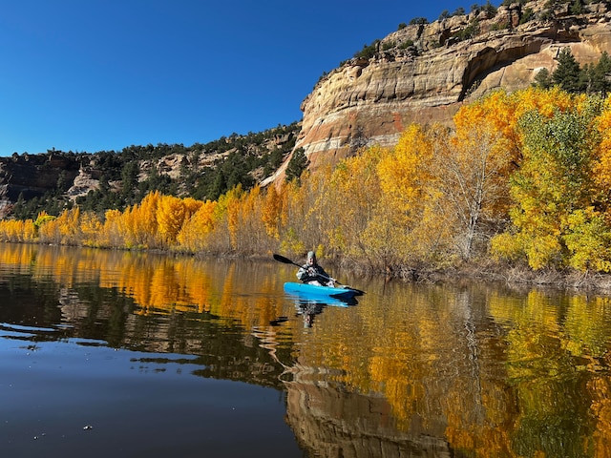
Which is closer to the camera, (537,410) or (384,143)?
(537,410)

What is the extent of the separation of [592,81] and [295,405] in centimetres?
5477

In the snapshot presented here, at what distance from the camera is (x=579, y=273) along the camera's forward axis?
2086 cm

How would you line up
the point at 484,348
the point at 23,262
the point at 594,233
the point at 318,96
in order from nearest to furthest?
the point at 484,348
the point at 594,233
the point at 23,262
the point at 318,96

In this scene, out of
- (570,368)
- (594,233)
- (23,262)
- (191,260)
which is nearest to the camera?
(570,368)

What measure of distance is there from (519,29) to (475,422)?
231 feet

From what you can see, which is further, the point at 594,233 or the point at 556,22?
the point at 556,22

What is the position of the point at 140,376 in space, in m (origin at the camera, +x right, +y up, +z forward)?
(-2.06, -1.85, 5.30)

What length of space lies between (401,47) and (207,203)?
43839 mm

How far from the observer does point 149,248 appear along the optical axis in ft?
222

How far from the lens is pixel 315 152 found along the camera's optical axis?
66938 mm

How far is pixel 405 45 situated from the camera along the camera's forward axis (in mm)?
74438

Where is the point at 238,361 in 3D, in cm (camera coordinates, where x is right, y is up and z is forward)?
(-97, -191, 611)

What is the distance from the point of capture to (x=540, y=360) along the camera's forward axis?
6.61 m

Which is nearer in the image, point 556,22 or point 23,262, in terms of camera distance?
point 23,262

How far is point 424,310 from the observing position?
38.8 ft

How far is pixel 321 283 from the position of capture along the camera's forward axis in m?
15.0

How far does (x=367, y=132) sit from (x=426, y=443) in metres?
62.9

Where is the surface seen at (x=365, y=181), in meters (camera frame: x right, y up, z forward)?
(4.53, 3.59, 32.16)

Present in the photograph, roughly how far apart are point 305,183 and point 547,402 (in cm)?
4067

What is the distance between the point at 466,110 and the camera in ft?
92.6

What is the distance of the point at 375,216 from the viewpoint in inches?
1057

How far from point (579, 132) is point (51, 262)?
3361 centimetres
